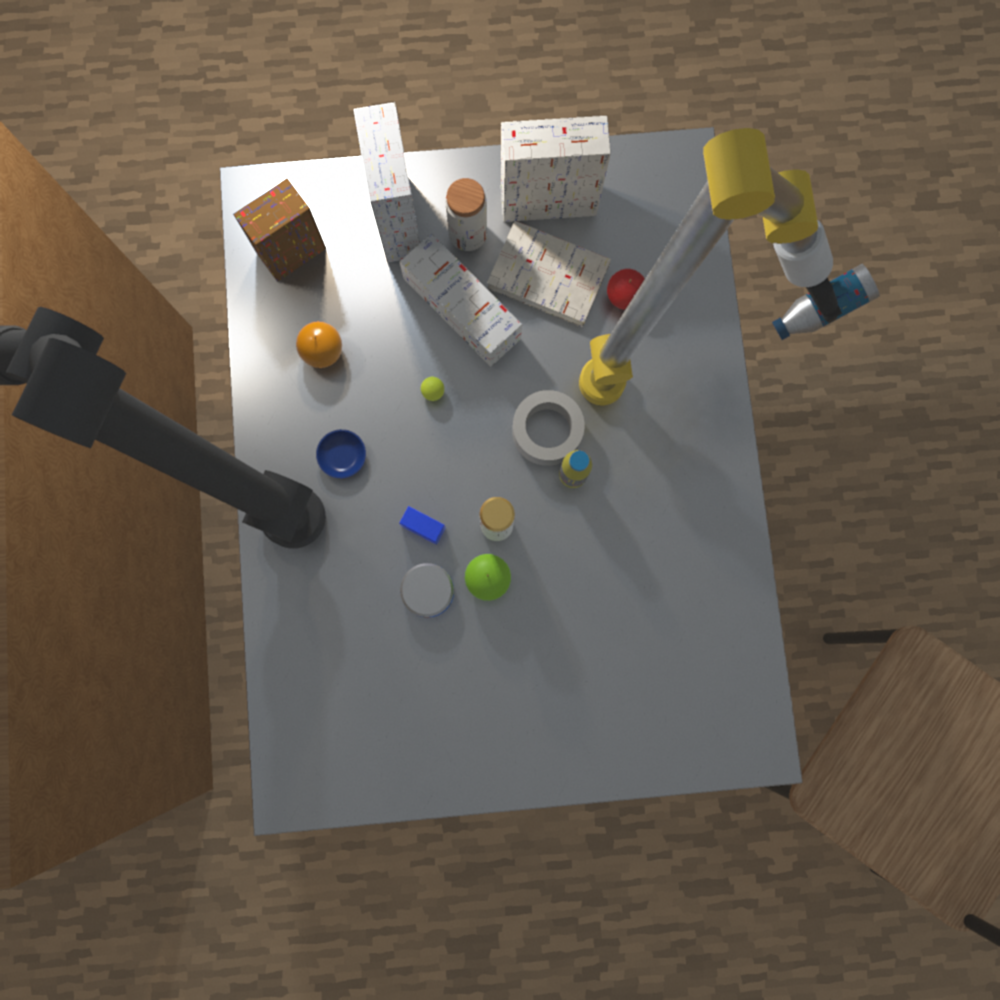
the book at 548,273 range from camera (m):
1.63
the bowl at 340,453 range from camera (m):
1.60
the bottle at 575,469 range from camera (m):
1.49
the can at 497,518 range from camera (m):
1.45
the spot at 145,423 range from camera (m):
1.06
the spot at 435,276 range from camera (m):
1.57
